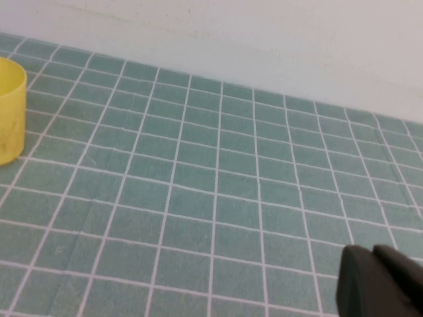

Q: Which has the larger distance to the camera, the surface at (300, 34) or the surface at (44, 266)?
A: The surface at (300, 34)
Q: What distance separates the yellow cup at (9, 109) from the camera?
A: 36.4cm
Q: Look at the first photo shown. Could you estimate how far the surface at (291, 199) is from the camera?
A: 46.8cm
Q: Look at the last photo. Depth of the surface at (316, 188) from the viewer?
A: 49.4cm
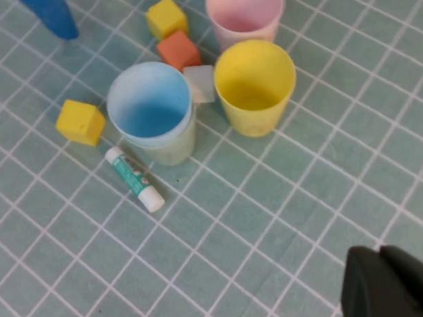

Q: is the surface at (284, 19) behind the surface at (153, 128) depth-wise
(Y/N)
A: Y
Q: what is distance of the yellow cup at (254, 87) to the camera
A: 49.1cm
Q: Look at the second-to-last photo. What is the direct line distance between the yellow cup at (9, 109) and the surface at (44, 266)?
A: 14.4cm
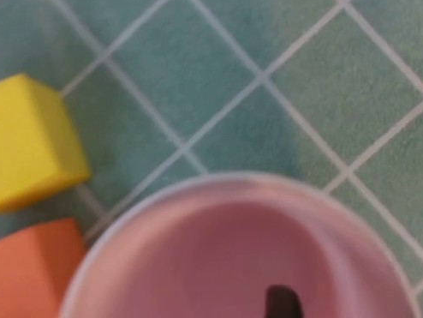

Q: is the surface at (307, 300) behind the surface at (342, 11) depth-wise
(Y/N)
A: N
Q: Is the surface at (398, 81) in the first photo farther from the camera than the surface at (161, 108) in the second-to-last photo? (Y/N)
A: Y
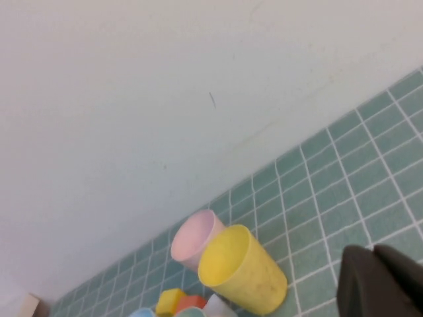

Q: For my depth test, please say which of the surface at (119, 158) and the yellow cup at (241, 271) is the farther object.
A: The surface at (119, 158)
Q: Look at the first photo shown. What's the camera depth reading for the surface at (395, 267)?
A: 9.7cm
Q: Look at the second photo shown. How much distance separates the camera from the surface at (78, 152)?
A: 50.3cm
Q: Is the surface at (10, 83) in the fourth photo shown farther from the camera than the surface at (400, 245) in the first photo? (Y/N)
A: Y
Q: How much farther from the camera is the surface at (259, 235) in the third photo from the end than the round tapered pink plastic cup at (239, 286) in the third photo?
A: 24.9cm
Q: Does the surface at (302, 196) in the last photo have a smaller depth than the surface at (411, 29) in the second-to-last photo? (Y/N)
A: N
